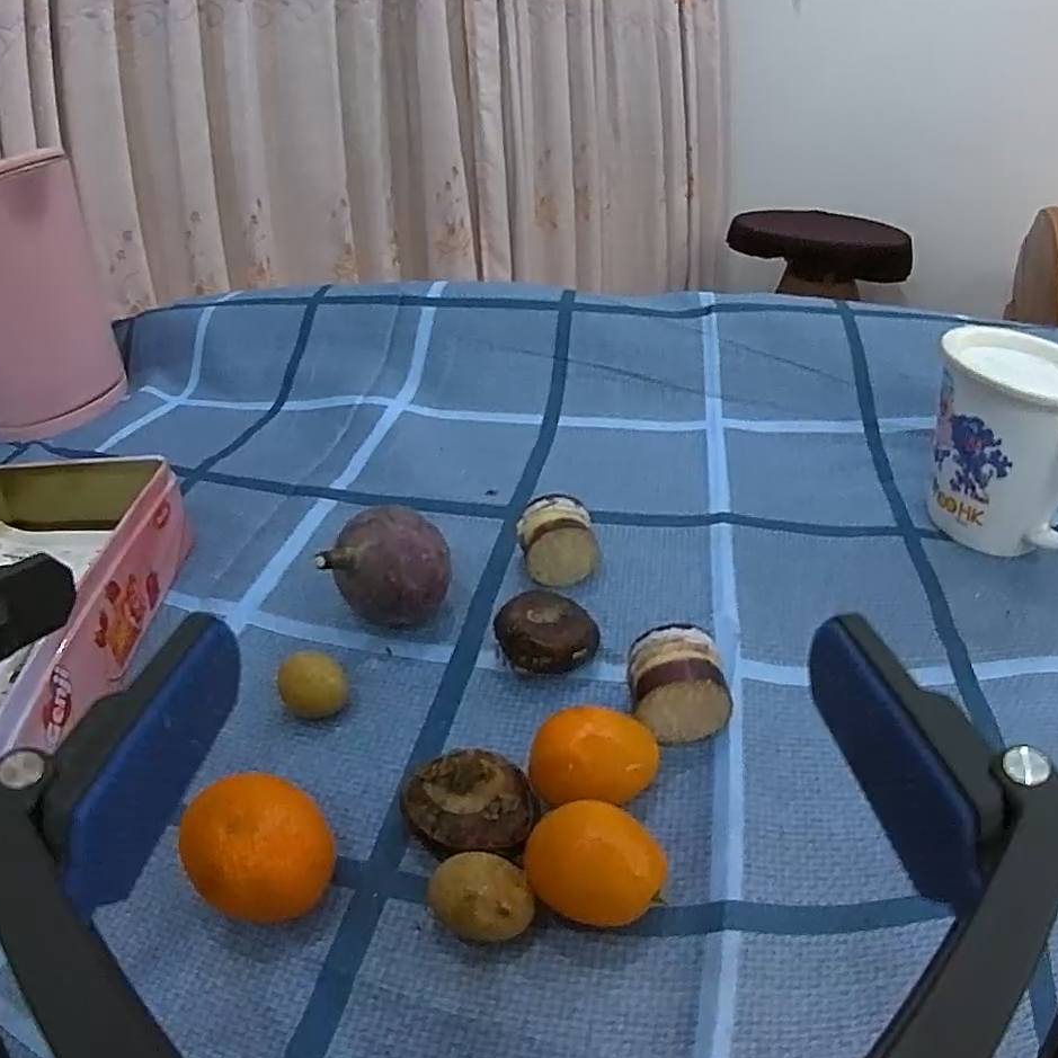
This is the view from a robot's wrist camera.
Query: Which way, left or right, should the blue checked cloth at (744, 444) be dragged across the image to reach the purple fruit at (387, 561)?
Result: left
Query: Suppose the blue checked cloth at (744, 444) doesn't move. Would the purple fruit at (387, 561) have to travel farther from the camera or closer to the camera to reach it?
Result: farther
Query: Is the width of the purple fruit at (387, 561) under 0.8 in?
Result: no
